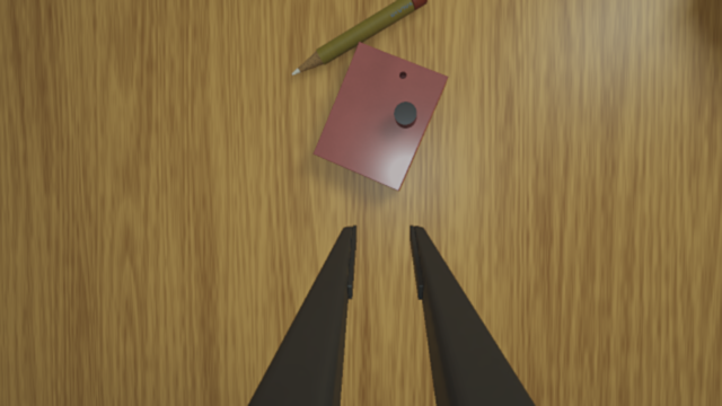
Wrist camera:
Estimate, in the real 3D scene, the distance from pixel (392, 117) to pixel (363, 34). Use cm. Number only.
6.4
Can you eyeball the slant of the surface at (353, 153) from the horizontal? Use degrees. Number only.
0
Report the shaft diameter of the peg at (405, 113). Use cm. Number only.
1.4
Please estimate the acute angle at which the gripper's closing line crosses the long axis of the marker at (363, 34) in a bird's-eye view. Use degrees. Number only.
28
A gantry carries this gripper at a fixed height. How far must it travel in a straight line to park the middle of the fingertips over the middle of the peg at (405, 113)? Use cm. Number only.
6.1
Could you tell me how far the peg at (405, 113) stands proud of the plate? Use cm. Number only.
1.5
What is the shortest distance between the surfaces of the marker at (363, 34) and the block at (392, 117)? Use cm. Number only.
0.5
